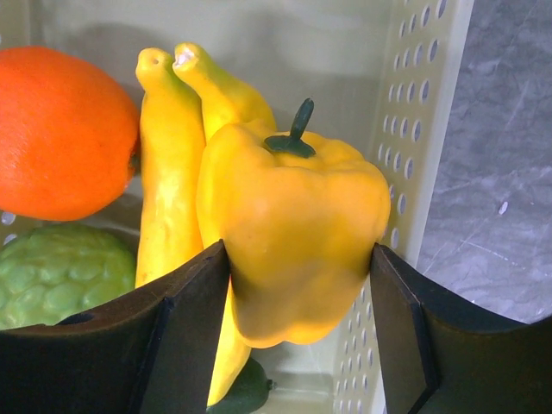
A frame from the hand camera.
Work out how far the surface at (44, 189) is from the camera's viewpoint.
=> Approximately 16.0 centimetres.
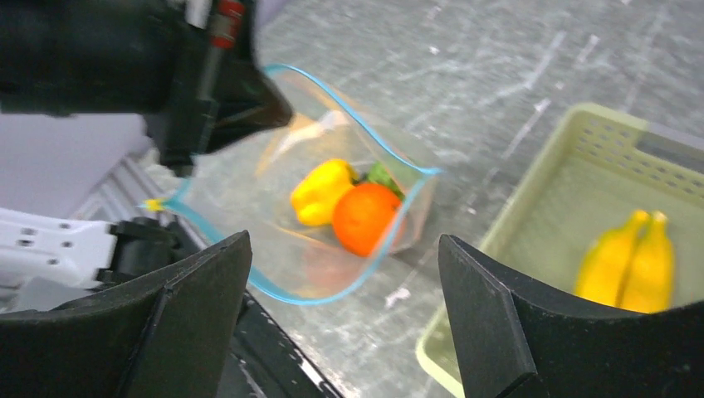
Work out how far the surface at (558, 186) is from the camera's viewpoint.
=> Approximately 40.6 centimetres.
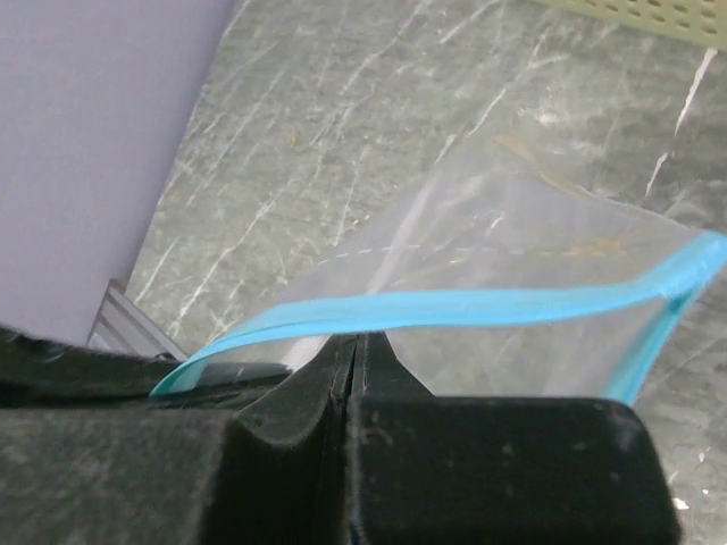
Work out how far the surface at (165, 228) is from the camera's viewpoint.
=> Approximately 59.1 centimetres.
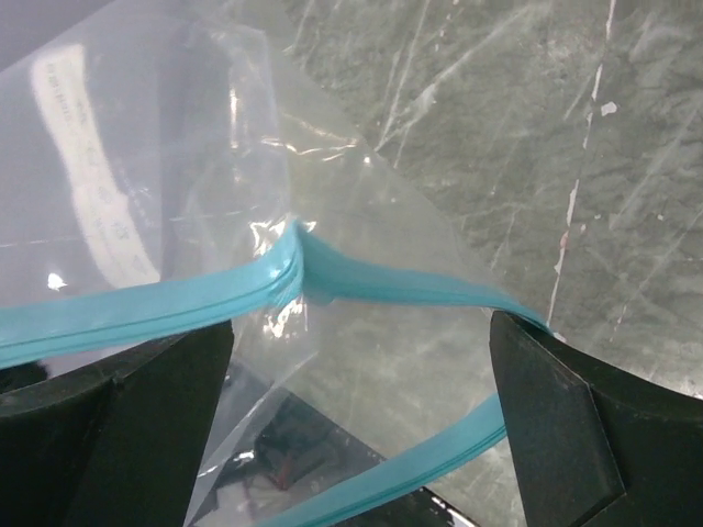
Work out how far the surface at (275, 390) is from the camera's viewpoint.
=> Approximately 45.4 centimetres.
